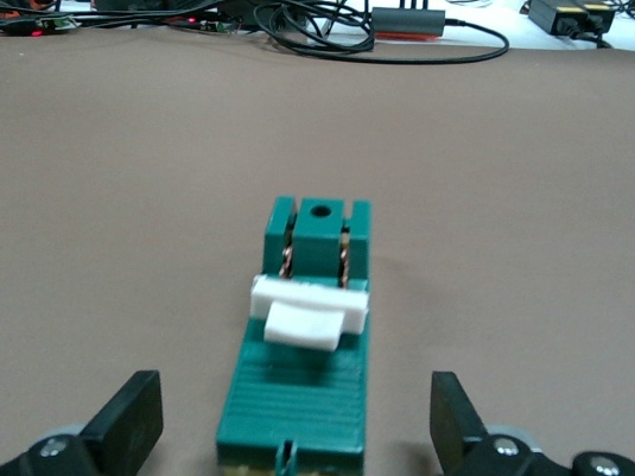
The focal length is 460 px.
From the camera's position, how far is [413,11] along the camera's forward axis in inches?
22.24

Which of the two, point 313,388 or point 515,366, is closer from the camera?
point 313,388

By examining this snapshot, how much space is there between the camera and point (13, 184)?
0.970 ft

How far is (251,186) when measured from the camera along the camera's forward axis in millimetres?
291

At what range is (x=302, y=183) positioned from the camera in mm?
295

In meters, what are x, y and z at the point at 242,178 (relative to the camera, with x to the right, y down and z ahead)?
(-0.048, -0.038, 0.299)

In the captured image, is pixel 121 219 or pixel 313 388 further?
pixel 121 219

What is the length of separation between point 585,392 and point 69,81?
0.484 metres

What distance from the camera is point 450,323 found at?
7.91 inches

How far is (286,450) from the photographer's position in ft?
0.434

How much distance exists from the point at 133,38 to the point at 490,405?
0.573 meters

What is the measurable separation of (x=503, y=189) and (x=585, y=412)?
156mm

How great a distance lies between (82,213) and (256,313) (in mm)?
171

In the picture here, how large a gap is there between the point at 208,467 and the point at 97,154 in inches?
9.79

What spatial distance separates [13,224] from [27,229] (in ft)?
0.038

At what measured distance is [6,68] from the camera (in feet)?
1.551

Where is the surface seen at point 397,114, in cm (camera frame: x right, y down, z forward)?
(6.7, -10.3, 38.0)

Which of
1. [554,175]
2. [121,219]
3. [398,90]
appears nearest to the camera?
[121,219]

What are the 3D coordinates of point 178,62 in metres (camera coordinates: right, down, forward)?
(-0.147, -0.186, 0.486)

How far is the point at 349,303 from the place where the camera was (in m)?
0.148

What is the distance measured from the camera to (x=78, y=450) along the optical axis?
0.350 ft

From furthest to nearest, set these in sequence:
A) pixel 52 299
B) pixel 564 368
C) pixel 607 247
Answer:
pixel 607 247 → pixel 52 299 → pixel 564 368

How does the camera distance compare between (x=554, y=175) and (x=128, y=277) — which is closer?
(x=128, y=277)
